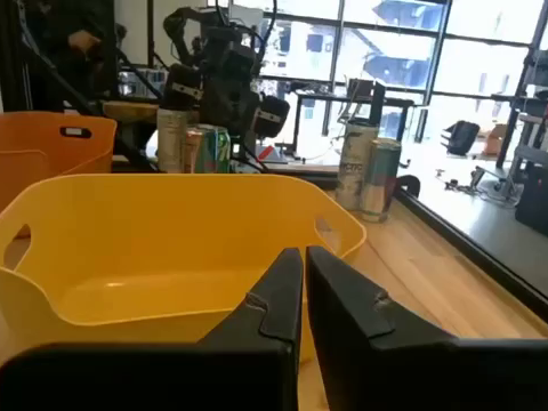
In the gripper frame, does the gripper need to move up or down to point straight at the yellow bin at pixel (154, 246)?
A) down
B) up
A
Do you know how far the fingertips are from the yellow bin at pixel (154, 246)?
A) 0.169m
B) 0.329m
B
